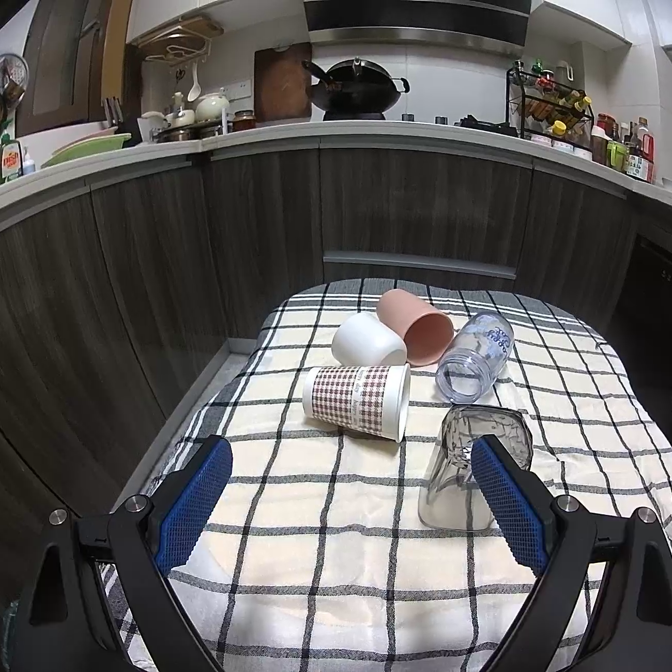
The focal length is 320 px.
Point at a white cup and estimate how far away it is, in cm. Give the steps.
Pixel: (362, 341)
Edges: (333, 339), (402, 339)
Apparent size = 402 - 333 = 69 px
Real size ~ 7.7 cm
Depth = focal length * real size / apparent size = 320 * 7.7 / 69 = 35.7 cm
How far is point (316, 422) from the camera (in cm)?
31.5
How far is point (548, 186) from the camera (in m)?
0.681
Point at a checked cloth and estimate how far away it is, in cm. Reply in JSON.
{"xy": [316, 565], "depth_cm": 19.3}
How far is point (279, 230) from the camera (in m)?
0.895
